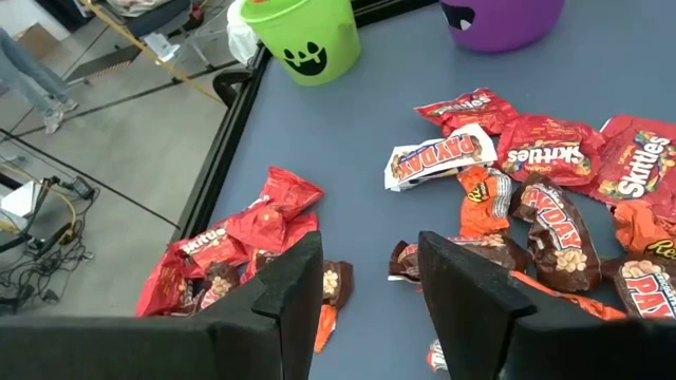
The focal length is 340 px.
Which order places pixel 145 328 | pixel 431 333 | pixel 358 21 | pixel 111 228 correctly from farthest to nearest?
pixel 111 228, pixel 358 21, pixel 431 333, pixel 145 328

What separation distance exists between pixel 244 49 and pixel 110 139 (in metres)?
1.950

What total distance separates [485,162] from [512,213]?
5.3 cm

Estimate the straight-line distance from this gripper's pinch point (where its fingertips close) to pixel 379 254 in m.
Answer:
0.188

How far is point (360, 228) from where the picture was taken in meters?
0.316

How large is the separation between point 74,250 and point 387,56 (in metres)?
2.387

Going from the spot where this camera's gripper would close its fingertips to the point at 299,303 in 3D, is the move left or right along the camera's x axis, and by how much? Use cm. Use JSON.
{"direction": "left", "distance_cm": 1.9}

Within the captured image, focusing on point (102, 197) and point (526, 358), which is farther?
point (102, 197)

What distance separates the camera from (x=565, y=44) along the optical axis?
13.52 inches

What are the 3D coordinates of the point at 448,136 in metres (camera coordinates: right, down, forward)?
(0.101, -0.053, 0.322)

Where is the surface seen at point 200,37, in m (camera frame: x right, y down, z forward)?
(-1.276, -1.421, 3.093)

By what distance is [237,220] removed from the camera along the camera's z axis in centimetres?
35.8

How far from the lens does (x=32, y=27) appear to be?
415.8cm

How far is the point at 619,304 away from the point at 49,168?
3.772 meters

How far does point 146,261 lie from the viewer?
175.2cm

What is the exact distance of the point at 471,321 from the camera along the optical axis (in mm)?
72

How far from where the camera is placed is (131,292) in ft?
5.444

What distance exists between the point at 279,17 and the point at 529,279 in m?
0.361

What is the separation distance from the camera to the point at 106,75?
3803mm

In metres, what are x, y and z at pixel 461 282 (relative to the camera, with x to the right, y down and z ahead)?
(0.027, 0.020, 0.076)

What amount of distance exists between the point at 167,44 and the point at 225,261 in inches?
136.36

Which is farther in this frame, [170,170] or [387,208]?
[170,170]

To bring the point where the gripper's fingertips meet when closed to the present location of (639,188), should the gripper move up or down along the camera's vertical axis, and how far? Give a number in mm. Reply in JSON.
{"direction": "up", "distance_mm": 23}

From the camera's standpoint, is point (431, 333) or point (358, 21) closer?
point (431, 333)

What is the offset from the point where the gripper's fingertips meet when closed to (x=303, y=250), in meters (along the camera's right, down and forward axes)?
(-0.020, -0.004, -0.020)

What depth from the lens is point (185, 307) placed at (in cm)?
32.2

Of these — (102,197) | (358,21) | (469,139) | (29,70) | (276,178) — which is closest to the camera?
(469,139)
